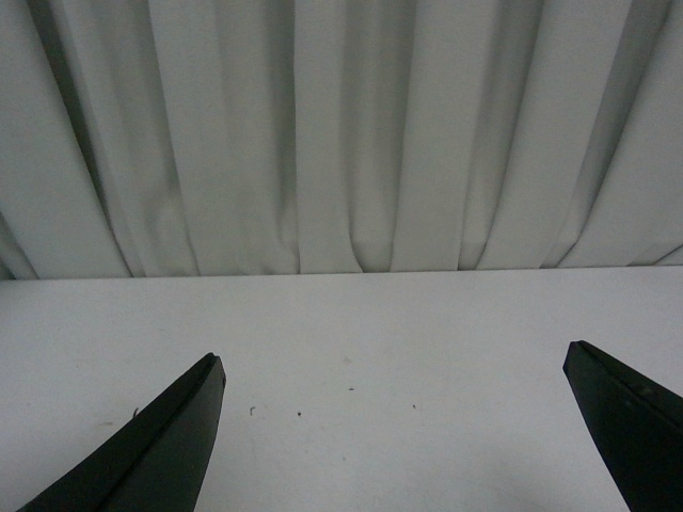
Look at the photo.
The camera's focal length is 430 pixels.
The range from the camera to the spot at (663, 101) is 46 cm.
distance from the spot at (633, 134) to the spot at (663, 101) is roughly 4 cm
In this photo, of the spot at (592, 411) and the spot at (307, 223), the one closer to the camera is the spot at (592, 411).
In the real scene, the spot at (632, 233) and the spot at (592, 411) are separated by 60 cm, point to point.
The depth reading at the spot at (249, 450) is 37 cm.
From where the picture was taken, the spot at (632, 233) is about 57 cm away.
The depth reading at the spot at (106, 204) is 54 cm.
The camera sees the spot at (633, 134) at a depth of 48 cm.
